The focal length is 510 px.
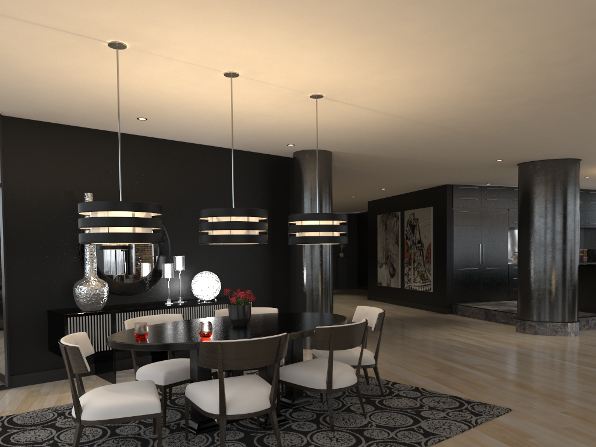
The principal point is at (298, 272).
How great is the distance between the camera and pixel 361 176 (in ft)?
31.3

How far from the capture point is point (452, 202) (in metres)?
10.8

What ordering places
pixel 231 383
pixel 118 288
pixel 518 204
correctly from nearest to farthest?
pixel 231 383
pixel 118 288
pixel 518 204

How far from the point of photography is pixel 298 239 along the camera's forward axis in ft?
14.5

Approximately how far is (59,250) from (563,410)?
5.10 metres

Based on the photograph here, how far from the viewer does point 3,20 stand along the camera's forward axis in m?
3.05

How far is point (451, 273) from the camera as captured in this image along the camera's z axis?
10.9 meters

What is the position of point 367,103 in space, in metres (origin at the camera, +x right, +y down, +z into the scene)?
(0.66, -1.59, 4.84)

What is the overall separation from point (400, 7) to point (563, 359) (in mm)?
5007

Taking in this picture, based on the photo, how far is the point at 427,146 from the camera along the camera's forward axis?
22.4 feet

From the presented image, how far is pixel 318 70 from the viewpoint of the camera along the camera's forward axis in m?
3.93

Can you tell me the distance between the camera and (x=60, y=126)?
17.9 ft

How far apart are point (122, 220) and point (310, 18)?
168 centimetres

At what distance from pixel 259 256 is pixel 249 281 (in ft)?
1.25

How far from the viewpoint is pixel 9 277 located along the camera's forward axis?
518 centimetres

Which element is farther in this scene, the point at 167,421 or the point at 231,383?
the point at 167,421

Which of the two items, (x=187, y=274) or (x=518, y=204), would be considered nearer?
(x=187, y=274)

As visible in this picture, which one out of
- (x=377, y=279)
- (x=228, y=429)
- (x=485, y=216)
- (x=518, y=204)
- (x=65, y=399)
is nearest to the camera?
(x=228, y=429)

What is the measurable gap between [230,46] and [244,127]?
224 cm

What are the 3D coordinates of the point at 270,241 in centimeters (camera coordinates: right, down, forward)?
(-39, -45, 732)

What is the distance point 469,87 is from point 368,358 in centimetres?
251

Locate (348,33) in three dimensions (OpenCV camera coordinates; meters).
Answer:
(0.32, -1.52, 3.27)

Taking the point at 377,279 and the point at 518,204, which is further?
the point at 377,279
